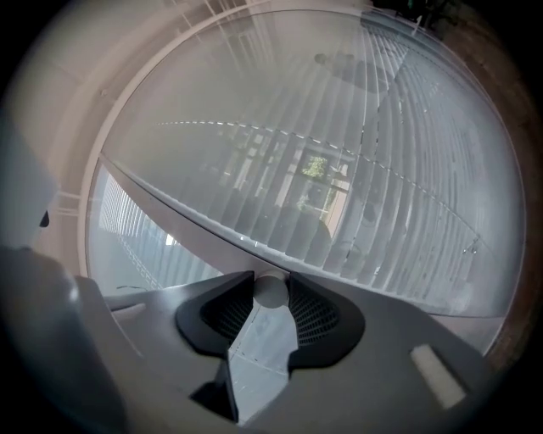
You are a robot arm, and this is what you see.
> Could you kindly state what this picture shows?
The picture shows a gripper with dark fingers in front of a large, shiny, rounded surface on which striped, blind-like reflections are visible.
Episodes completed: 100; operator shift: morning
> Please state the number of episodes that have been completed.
The number of completed episodes is 100.
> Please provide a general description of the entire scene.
The photograph is a wide-angle view past a gripper with dark, ribbed fingers toward a large, glossy, rounded surface. The surface shows what appear to be reflections of vertical blinds and a bright window with greenery beyond it. A small, pale, round object is visible between the gripper's fingers.
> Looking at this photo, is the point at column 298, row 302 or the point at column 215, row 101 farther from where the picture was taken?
point at column 215, row 101
